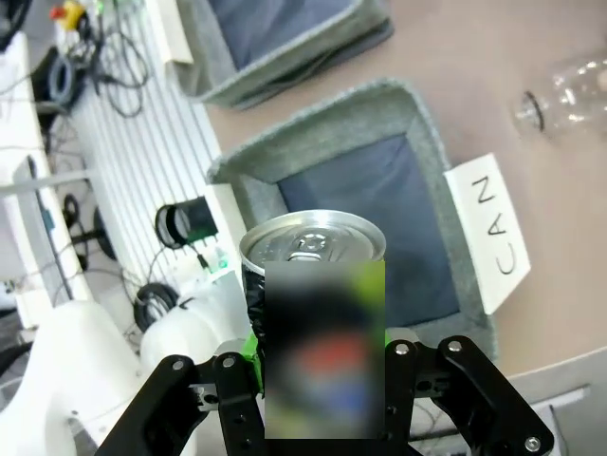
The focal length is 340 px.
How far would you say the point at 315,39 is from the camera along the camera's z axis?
0.278 metres

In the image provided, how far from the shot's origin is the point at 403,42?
12.84 inches

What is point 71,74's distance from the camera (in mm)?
668

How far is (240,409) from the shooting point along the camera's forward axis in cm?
9.1

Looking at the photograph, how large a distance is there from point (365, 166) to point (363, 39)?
0.141m

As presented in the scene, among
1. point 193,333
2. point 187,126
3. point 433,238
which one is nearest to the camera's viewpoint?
point 433,238

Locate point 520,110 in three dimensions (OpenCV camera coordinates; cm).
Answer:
(22.8, -13.0, 29.9)

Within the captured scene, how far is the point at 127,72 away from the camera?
64.0cm

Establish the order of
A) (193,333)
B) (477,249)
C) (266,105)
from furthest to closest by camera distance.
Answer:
(193,333), (266,105), (477,249)

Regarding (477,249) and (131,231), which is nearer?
(477,249)

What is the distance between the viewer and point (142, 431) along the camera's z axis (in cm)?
7.9

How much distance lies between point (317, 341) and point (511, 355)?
0.385m

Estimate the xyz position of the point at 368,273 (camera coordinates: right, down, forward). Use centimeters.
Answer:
(2.0, 1.2, 10.4)

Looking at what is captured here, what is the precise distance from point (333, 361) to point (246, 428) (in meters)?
0.031

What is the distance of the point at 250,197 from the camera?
1.307 ft

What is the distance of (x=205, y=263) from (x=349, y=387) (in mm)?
582

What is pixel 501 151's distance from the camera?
31.8 centimetres

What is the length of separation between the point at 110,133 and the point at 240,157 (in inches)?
21.74

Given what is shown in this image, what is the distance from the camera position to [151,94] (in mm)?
633

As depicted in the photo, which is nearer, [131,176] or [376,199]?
[376,199]

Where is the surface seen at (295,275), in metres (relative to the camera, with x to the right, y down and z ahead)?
(-0.002, 0.012, 0.104)

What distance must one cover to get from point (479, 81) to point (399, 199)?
15.8 cm

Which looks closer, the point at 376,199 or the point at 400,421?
the point at 400,421
